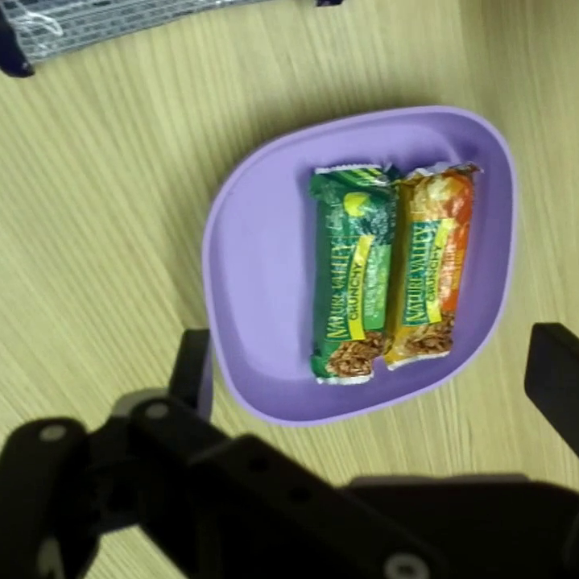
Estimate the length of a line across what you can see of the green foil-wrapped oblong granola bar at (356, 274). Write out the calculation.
True span ≈ 4.0 cm
Edge pixels: (316, 274), (388, 274)
Apparent span = 388 - 316 = 72 px
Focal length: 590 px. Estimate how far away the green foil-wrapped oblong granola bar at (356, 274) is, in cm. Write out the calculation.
Depth = focal length * true span / apparent span = 590 * 4.0 / 72 = 32.8 cm
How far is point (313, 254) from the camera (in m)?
0.343
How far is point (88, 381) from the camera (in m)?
0.341
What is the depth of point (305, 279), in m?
0.349
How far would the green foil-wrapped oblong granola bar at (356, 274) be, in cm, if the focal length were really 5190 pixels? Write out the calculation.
Depth = focal length * true span / apparent span = 5190 * 4.0 / 72 = 288.3 cm
